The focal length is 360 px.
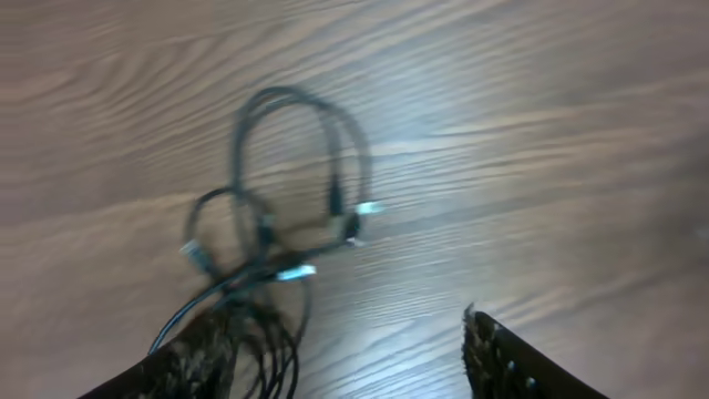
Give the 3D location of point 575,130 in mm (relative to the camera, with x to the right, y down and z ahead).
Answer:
(196, -62, 318)

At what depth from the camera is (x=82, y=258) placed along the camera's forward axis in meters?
0.320

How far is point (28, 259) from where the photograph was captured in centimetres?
31.9

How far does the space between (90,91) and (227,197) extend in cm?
14.8

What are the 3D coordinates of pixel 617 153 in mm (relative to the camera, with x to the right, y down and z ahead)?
(236, -42, 321)

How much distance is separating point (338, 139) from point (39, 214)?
0.273 m

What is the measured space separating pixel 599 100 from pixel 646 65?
50 mm

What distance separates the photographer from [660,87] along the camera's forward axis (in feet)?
1.039

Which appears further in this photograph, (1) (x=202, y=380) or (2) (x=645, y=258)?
(2) (x=645, y=258)

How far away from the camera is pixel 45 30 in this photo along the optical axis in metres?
0.303

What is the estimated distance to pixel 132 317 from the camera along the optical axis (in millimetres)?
325

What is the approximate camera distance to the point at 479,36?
31.0cm

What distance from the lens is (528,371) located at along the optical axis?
0.063 metres

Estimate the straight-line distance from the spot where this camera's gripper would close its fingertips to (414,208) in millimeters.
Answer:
234

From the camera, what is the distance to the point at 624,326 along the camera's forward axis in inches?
13.21

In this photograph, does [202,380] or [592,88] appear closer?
[202,380]

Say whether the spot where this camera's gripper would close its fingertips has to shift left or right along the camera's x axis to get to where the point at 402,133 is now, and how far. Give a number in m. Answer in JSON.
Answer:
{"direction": "right", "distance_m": 0.042}

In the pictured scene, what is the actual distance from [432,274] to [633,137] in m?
0.218

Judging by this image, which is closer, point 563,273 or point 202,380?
point 202,380

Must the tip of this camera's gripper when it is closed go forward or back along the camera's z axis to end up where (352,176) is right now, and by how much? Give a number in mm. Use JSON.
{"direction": "forward", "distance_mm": 223}

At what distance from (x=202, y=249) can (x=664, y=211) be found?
16.59 inches

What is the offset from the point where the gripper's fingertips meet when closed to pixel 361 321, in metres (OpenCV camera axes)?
(0.006, 0.078, 0.234)

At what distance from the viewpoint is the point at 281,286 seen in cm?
32.5

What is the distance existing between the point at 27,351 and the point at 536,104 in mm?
511

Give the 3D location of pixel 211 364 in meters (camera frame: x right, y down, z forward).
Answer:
(-0.032, 0.036, 0.079)
